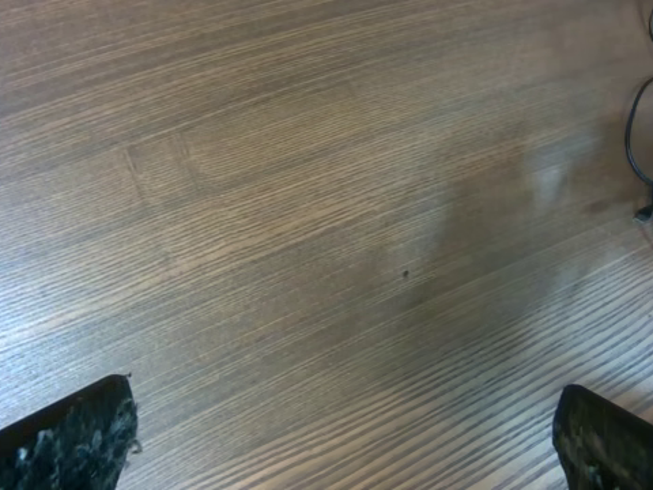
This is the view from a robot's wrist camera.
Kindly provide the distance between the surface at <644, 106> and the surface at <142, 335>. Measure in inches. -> A string stretched from the surface at <644, 106> to the surface at <142, 335> would measure 18.7 inches.
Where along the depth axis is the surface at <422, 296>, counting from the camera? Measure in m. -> From where the picture was taken, the surface at <422, 296> is about 0.335 metres away.
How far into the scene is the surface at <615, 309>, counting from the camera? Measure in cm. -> The depth of the surface at <615, 309> is 36.9 centimetres.
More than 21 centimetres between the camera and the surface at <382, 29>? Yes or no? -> Yes
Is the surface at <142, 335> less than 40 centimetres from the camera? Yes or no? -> Yes
